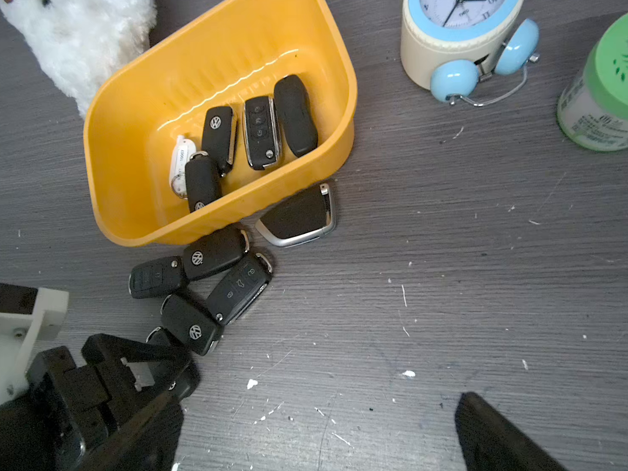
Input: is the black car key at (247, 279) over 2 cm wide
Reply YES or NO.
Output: YES
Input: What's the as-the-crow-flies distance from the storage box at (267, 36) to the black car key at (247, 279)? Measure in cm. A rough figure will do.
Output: 22 cm
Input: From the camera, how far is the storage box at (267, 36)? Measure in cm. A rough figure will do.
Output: 27 cm
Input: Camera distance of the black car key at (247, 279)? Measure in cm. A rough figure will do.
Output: 26 cm
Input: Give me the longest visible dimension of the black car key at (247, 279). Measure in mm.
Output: 70 mm
